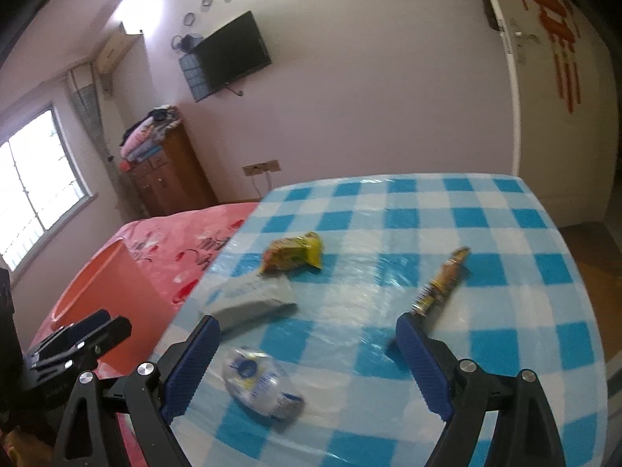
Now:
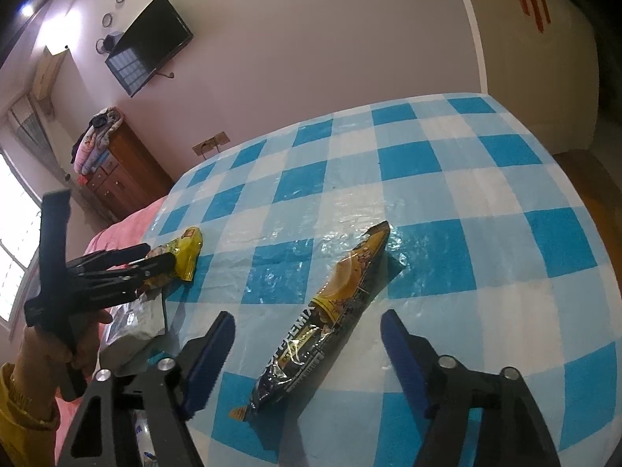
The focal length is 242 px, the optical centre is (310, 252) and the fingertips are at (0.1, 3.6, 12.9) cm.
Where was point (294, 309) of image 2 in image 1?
[415, 289]
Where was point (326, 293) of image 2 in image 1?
[438, 279]
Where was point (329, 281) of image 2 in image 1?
[439, 273]
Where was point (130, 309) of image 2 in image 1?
[247, 282]
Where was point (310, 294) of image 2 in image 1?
[423, 282]
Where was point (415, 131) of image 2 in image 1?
[473, 200]
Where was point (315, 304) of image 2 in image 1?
[433, 285]
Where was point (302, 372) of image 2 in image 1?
[427, 320]
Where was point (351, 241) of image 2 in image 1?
[441, 257]
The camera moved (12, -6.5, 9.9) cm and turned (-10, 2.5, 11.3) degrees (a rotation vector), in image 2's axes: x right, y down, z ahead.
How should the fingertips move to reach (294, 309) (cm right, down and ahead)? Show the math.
Match in image 1: (415, 289)
Lens distortion: too large to triangulate
Depth by eye ~ 16.4 cm
Right of the camera = (x - centre x) * depth / focal length = (294 - 310) * 16.4 / 242 = -1.1 cm
Down from the camera = (y - centre y) * depth / focal length = (309 - 252) * 16.4 / 242 = 3.9 cm
From the fingertips = (right, down, depth) - fingertips = (-1.1, 3.9, 16.4) - (0.1, 3.6, 12.9) = (-1.2, 0.3, 3.5) cm
Between the fingers? no
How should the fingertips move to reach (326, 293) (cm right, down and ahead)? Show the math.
Match in image 1: (438, 279)
Lens distortion: too large to triangulate
Depth by eye ~ 14.7 cm
Right of the camera = (x - centre x) * depth / focal length = (326 - 310) * 14.7 / 242 = 1.0 cm
Down from the camera = (y - centre y) * depth / focal length = (293 - 252) * 14.7 / 242 = 2.5 cm
From the fingertips = (right, down, depth) - fingertips = (1.0, 2.5, 14.7) - (0.1, 3.6, 12.9) = (0.9, -1.1, 1.8) cm
Between the fingers? no
